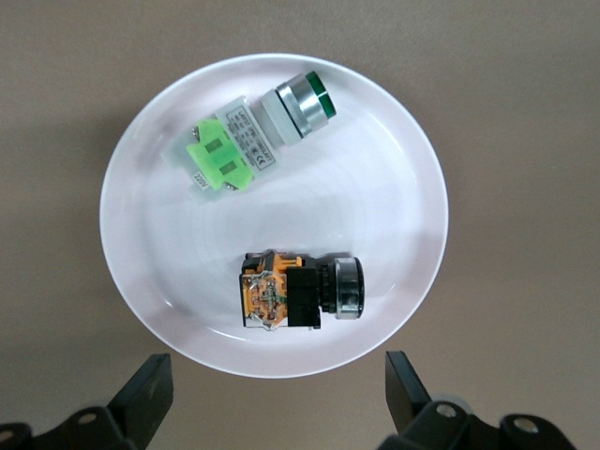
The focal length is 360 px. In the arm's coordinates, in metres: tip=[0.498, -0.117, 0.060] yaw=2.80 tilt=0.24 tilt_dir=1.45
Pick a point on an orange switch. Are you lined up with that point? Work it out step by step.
Orange switch: pixel (292, 290)
Going straight down, the gripper lands at: (278, 313)
Offset right in the picture: about 0.008 m
Offset up in the picture: about 0.014 m
Picture right, in the arm's axes = (cos(yaw), sin(yaw)) = (cos(2.80), sin(2.80)) = (-0.942, 0.335)
Picture up, in the arm's axes = (-sin(yaw), cos(yaw)) = (-0.335, -0.942)
Move = offset right * picture right + offset up * picture up = 0.008 * (-0.942, 0.335) + 0.014 * (-0.335, -0.942) = (-0.012, -0.011) m
Target = tip + move = (0.498, -0.117) + (-0.012, -0.011) = (0.486, -0.128) m
Length of the move = sqrt((-0.012)^2 + (-0.011)^2) = 0.016 m
Lined up (within 0.02 m)? 0.016 < 0.02, so yes
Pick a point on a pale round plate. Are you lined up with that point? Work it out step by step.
Pale round plate: pixel (412, 169)
Going straight down, the gripper lands at: (278, 313)
Offset right in the picture: about 0.076 m
Offset up in the picture: about 0.074 m
Picture right, in the arm's axes = (cos(yaw), sin(yaw)) = (cos(2.80), sin(2.80)) = (-0.942, 0.335)
Picture up, in the arm's axes = (-sin(yaw), cos(yaw)) = (-0.335, -0.942)
Move = offset right * picture right + offset up * picture up = 0.076 * (-0.942, 0.335) + 0.074 * (-0.335, -0.942) = (-0.096, -0.044) m
Target = tip + move = (0.498, -0.117) + (-0.096, -0.044) = (0.402, -0.161) m
Length of the move = sqrt((-0.096)^2 + (-0.044)^2) = 0.106 m
Lined up (within 0.02 m)? 0.106 >= 0.02, so no
